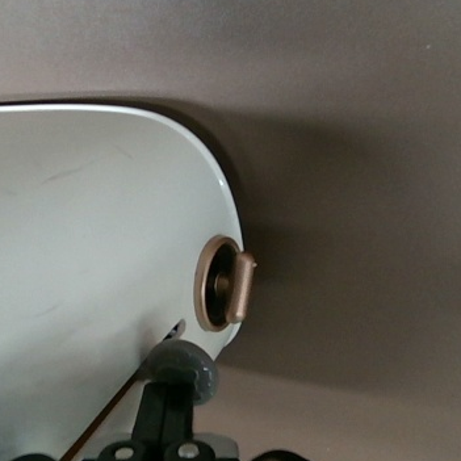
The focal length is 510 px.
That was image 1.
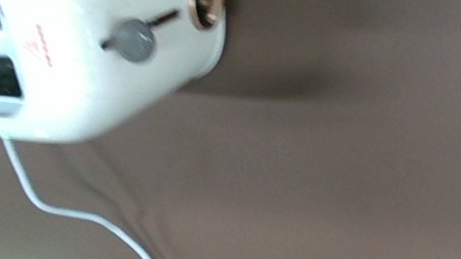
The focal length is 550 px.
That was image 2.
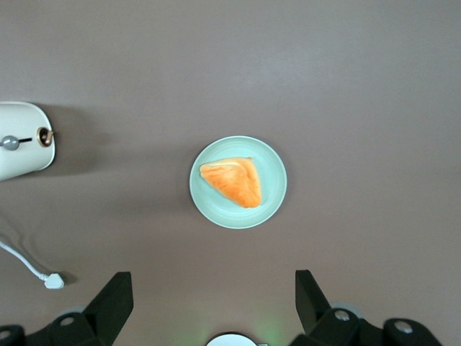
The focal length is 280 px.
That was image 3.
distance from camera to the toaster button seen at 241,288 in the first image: 8.1 inches
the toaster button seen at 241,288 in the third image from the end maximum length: 1.5 inches
